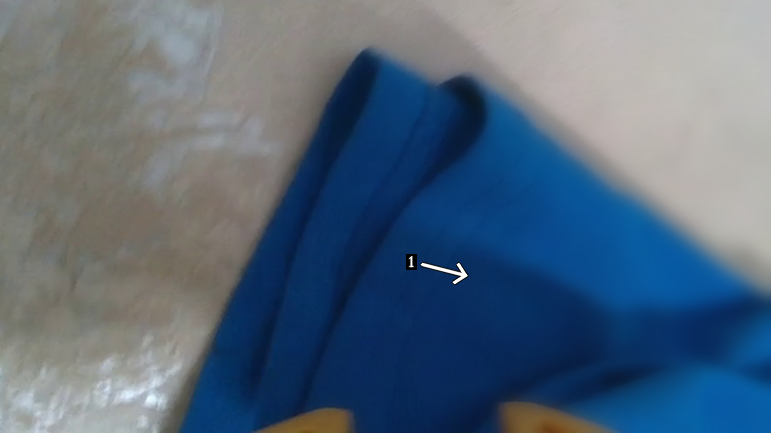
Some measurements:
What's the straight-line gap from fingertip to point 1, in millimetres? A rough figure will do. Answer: ~44 millimetres
